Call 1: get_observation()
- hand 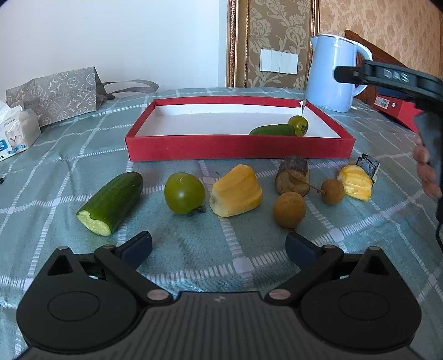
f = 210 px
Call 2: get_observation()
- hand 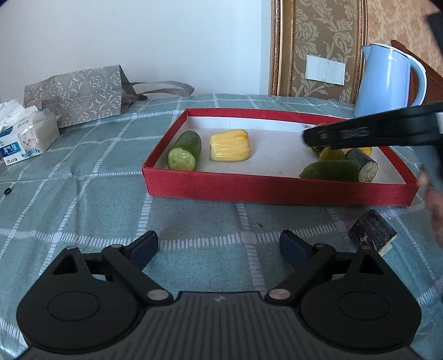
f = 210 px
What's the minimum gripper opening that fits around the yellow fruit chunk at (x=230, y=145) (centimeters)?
4.8 centimetres
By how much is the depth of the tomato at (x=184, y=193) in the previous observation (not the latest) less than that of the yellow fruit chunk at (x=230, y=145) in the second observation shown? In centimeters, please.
7.4 centimetres
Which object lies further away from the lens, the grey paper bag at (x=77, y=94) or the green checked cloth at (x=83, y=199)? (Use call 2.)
the grey paper bag
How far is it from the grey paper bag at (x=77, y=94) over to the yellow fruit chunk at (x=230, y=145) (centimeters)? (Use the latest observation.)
38.8 centimetres
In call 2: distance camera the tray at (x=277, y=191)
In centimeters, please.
17.8 centimetres
